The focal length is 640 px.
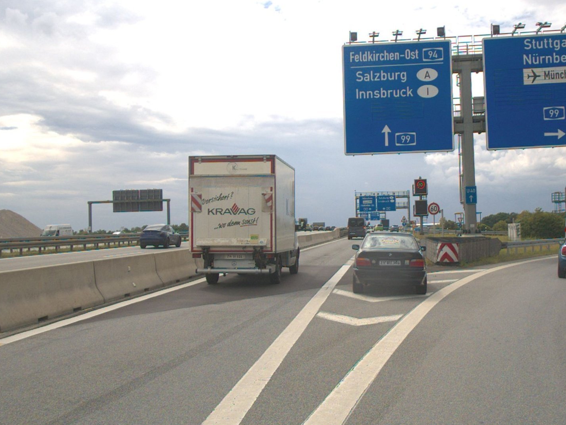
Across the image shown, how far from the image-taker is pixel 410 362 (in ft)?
23.4

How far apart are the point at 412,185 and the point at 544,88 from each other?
1556 inches

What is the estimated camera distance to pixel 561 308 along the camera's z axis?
1175 cm

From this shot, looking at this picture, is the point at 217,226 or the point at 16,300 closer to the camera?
the point at 16,300

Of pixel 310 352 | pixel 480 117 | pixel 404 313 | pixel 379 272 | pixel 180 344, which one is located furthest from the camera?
pixel 480 117

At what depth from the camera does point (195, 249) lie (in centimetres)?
1517

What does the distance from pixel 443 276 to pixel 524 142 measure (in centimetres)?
1657

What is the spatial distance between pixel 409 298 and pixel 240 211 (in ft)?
14.6

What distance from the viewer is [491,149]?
33.1m

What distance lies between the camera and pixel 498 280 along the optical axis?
57.6 ft

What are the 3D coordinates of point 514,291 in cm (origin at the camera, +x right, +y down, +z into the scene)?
(540, 177, 1471)

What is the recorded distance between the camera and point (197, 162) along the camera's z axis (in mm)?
15198

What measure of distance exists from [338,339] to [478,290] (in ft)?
24.2

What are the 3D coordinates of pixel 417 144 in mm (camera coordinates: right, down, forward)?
(7084, -3428, 33488)

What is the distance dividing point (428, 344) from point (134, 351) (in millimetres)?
3739

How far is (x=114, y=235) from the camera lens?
54.2m

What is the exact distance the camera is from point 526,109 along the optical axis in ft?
108

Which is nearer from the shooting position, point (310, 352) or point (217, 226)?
point (310, 352)

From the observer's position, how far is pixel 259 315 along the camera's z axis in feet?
36.0

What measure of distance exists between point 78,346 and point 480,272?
1524 cm

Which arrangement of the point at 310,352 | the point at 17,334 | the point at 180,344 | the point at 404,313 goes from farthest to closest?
1. the point at 404,313
2. the point at 17,334
3. the point at 180,344
4. the point at 310,352

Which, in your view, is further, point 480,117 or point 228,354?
point 480,117

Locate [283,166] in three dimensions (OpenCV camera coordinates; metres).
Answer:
(0.02, -1.15, 16.72)
